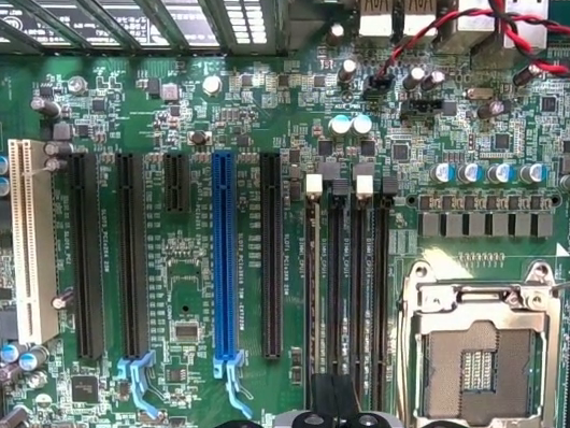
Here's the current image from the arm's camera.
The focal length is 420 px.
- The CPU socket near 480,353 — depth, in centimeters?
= 19.3
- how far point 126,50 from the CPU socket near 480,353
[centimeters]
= 21.0
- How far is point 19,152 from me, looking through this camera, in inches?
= 7.0
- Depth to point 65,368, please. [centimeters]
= 19.6
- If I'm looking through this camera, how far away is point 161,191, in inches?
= 7.6
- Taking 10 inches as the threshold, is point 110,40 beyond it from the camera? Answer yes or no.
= No
